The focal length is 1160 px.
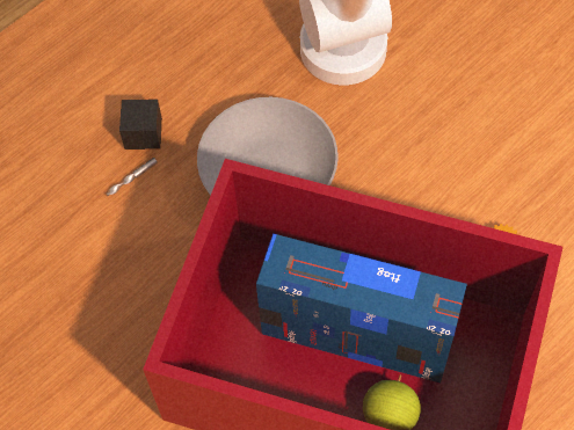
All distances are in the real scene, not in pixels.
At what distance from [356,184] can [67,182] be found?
368 mm

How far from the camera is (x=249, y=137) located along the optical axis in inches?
59.05

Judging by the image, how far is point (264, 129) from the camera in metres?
1.502

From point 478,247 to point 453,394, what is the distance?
0.185 m

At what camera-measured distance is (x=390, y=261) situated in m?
1.366

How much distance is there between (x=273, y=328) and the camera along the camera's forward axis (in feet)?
4.424

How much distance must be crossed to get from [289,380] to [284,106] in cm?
36.3

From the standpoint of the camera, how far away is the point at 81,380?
4.457 ft

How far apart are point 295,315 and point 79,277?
0.294 m

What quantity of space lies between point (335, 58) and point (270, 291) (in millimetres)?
399

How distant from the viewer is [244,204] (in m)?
1.353

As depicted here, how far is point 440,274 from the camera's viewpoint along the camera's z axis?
4.444 ft

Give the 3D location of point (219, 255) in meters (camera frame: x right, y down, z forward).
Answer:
(-0.078, 0.047, 1.341)

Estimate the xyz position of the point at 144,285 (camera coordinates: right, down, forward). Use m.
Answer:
(-0.174, 0.086, 1.413)

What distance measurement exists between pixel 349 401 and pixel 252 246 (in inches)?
9.08

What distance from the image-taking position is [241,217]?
1.385 metres

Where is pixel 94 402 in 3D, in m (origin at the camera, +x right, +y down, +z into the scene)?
(-0.223, 0.218, 1.346)

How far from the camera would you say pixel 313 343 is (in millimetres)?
1352
